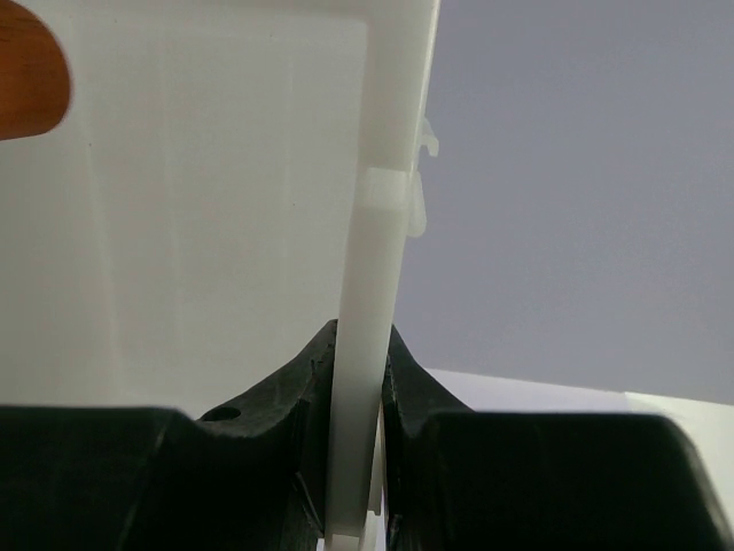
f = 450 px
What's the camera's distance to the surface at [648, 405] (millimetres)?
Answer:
562 mm
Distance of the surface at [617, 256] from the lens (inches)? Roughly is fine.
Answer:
20 in
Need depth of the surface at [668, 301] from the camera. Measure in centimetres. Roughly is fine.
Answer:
51 cm
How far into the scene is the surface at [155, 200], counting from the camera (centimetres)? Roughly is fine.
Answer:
17 cm
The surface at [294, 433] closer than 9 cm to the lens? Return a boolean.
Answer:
True
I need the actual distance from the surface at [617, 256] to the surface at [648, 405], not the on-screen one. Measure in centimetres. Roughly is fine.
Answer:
21 cm
